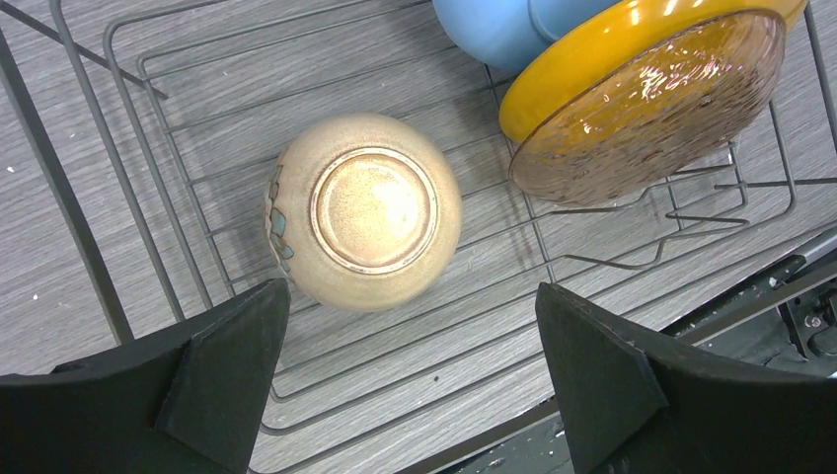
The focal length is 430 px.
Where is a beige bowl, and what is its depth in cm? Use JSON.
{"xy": [364, 201], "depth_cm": 19.5}
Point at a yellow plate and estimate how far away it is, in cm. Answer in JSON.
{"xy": [638, 22], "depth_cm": 17.6}
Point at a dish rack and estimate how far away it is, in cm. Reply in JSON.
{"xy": [512, 256], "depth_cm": 30.3}
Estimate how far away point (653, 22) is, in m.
0.177
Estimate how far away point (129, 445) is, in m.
0.068
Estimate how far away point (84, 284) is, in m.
0.247
